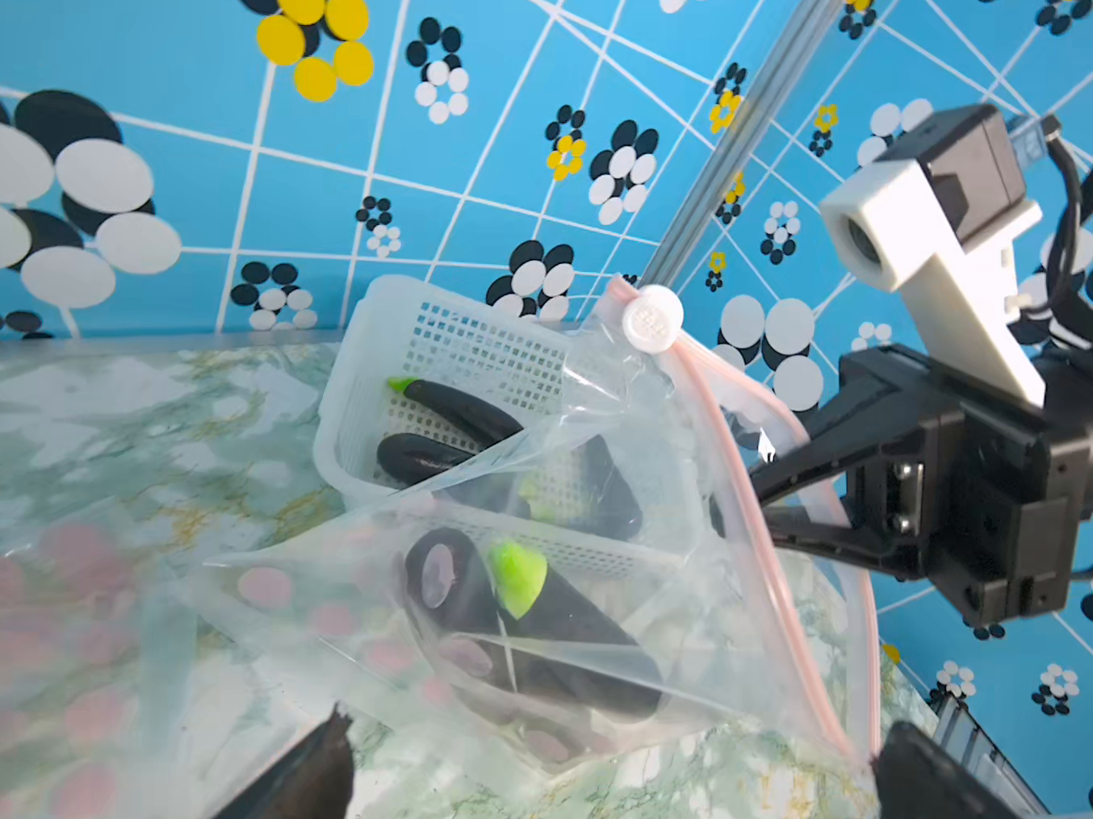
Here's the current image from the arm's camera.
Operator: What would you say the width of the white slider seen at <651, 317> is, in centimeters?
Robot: 1.6cm.
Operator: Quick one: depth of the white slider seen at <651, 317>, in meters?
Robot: 0.151m.
